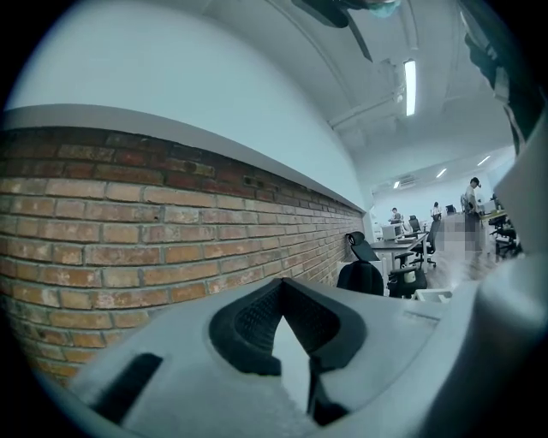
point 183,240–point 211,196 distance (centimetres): 18
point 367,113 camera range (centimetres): 147
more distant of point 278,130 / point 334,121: point 334,121
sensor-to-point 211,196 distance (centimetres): 44
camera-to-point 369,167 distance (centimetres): 270
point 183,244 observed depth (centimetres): 34
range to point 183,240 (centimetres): 34
